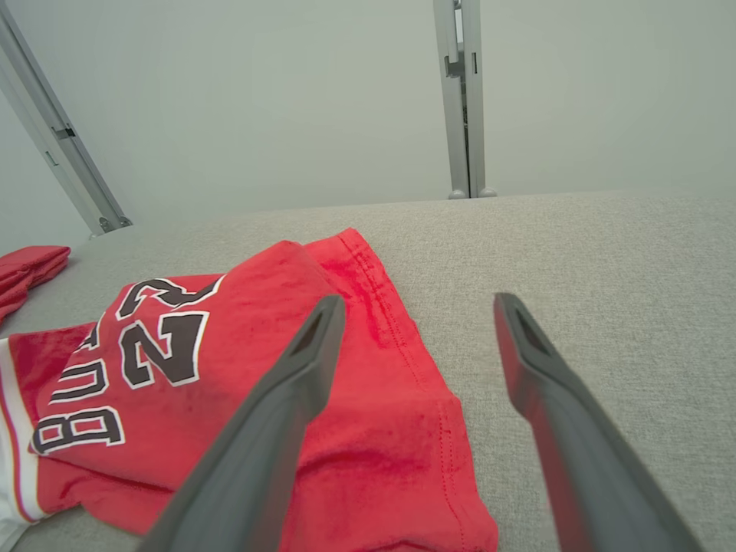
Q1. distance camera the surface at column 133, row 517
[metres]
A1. 0.217 m.

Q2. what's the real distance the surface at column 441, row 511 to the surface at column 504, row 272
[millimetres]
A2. 202 mm.

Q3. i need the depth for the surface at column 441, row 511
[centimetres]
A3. 17.0 cm.

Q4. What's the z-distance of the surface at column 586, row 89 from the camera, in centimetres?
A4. 64.5 cm.

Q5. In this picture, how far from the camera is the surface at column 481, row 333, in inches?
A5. 10.4 in.

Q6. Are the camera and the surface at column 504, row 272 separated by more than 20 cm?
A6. Yes.

